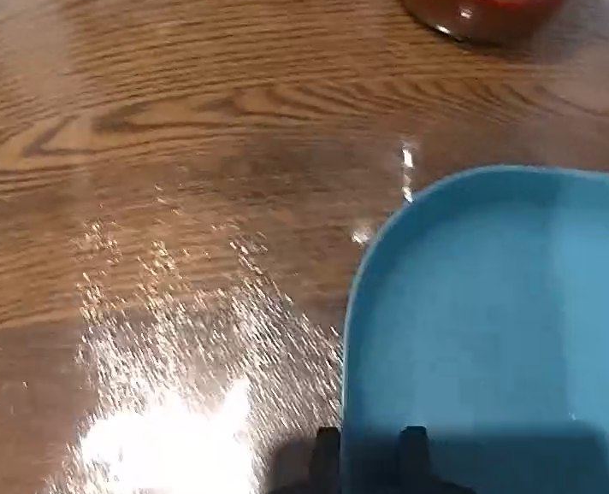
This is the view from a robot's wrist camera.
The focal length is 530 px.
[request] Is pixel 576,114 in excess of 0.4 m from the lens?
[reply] No
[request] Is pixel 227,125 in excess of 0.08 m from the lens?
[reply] Yes
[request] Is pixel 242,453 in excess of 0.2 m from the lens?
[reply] No
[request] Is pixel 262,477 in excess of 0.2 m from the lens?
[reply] No
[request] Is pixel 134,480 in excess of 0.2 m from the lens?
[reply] No
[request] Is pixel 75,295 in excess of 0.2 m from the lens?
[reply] No
